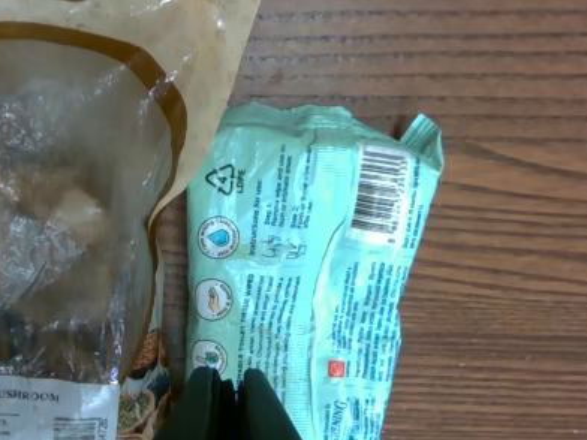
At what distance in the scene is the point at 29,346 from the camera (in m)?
0.123

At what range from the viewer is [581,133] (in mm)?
192

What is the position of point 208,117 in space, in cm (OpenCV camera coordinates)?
(-2.4, -2.9, 13.7)

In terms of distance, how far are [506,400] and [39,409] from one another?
18.0cm

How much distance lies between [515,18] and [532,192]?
62mm

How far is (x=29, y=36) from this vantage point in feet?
0.369

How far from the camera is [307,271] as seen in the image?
0.153m

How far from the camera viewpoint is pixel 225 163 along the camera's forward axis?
5.65 inches

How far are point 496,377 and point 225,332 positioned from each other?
122mm

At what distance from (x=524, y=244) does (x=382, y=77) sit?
0.282ft

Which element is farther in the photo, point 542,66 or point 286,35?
point 542,66

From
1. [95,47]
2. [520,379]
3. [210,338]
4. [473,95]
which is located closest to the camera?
[95,47]

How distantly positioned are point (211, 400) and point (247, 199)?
0.077 metres

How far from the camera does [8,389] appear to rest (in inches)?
4.81

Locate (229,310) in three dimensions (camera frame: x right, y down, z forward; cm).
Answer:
(-2.0, 2.8, 14.7)

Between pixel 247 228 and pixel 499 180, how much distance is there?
0.324 feet

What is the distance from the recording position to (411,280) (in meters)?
0.189

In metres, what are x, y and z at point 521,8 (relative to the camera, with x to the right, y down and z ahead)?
(0.076, -0.072, 0.175)

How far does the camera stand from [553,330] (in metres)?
0.210

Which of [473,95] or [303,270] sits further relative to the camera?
[473,95]

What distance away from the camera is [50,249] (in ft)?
0.398

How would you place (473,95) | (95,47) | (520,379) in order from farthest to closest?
(520,379), (473,95), (95,47)
